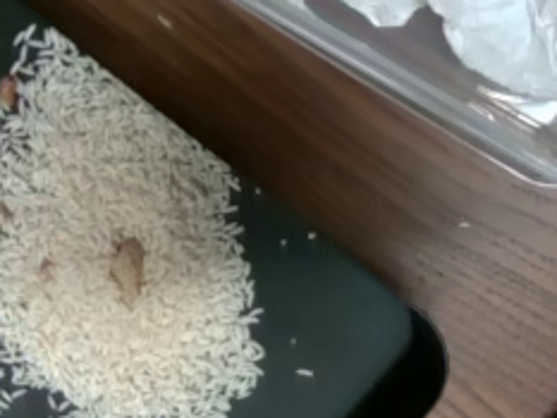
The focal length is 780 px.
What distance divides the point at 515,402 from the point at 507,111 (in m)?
0.12

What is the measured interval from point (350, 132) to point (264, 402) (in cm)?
11.4

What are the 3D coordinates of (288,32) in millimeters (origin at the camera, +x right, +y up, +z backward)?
(4, 66, -290)

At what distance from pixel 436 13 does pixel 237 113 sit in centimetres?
8.3

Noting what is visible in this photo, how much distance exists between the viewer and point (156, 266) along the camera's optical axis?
310 mm

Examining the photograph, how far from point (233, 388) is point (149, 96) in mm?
119

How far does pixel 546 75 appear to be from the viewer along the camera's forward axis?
0.27 metres

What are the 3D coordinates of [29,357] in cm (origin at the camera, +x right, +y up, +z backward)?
(-9.8, -5.9, -32.3)

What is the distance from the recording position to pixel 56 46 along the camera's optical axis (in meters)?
0.30

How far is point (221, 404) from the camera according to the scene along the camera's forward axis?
318 mm

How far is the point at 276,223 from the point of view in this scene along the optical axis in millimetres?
302

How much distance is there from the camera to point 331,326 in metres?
0.31

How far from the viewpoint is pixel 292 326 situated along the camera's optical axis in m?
0.31

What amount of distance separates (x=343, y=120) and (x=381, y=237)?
0.156 ft

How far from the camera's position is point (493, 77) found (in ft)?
0.89

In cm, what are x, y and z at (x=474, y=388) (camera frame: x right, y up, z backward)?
(7.9, -7.2, -30.5)

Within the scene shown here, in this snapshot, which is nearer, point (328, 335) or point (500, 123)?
point (500, 123)

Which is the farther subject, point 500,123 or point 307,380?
point 307,380

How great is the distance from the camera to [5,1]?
0.30 m

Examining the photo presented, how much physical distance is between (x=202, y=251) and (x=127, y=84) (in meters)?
0.07

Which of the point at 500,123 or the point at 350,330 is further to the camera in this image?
the point at 350,330
